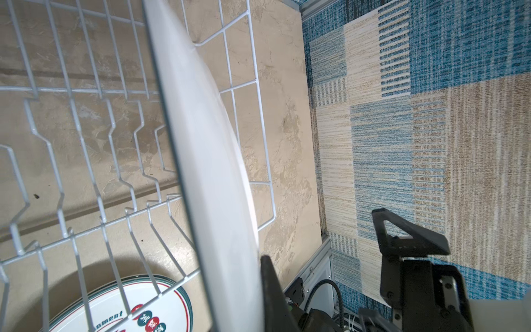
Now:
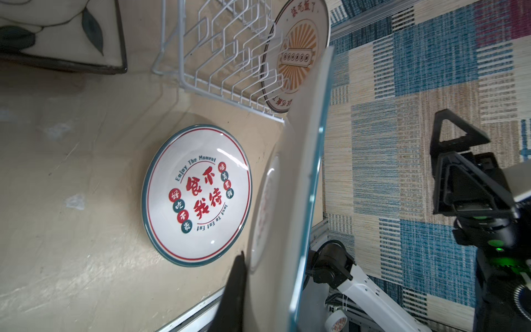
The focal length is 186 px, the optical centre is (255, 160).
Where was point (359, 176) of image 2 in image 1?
[363, 196]
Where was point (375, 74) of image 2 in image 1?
[381, 61]
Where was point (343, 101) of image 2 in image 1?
[339, 100]
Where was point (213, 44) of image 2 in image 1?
[82, 152]
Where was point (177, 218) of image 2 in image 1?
out of view
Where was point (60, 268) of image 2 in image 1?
out of view
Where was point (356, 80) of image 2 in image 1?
[356, 70]
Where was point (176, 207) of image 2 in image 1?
out of view
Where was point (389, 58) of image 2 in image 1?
[403, 35]
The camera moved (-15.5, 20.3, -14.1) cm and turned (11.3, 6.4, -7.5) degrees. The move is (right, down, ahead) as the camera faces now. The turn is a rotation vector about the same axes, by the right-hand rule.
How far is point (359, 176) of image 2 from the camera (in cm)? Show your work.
Same point in image 1: (363, 196)
Lens distortion: small
With the camera's turn undone = (363, 196) rotated by (-11.3, -6.4, 7.5) degrees = (335, 246)
Shift in y = 246 - 176 = 70 px
Pixels from centre = 246 - 160 = 86 px
Depth = (focal length · move down - pixels from centre · move ahead) / shift = (186 · 20.3 - 86 · (-14.1)) / 70 = (3775.8 - (-1212.6)) / 70 = 4988.4 / 70 = 71.3 cm
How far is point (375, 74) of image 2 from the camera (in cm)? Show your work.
Same point in image 1: (381, 61)
Lens distortion: small, but non-square pixels can throw off triangulation
Depth by eye ≈ 69.6 cm
